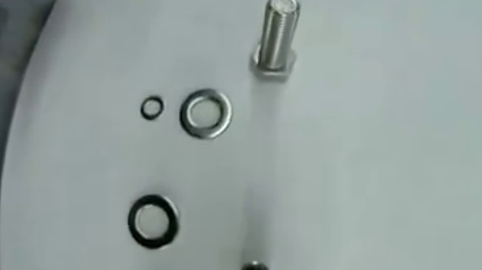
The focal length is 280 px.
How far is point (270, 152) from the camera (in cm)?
18.7
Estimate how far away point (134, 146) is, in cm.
18.5
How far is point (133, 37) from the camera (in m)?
0.203
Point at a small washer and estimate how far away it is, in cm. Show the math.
Location: (200, 132)
Opposite edges: (179, 113), (231, 113)
Apparent size = 231 - 179 = 52 px
Real size ≈ 3.6 cm
Distance = focal length * real size / apparent size = 280 * 3.6 / 52 = 19.4 cm
